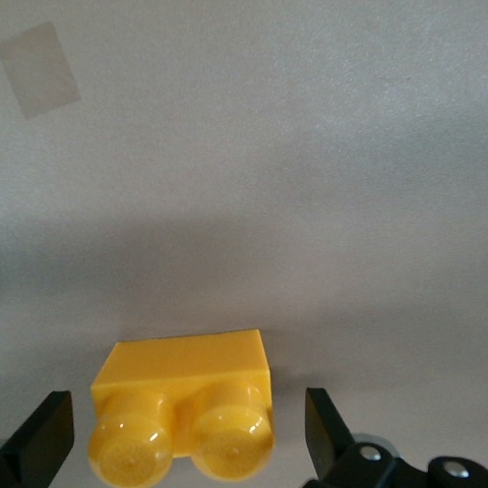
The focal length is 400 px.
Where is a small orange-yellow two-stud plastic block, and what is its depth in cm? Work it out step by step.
Location: (175, 397)
Edge pixels: (173, 337), (182, 456)
Span in the image = sqrt((182 - 173)**2 + (456 - 337)**2) = 119 px
Actual span ~ 4.5 cm
Depth = focal length * actual span / span in the image = 400 * 4.5 / 119 = 15.1 cm
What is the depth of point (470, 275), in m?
0.165
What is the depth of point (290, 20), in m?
0.145
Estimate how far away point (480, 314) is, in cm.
16.9
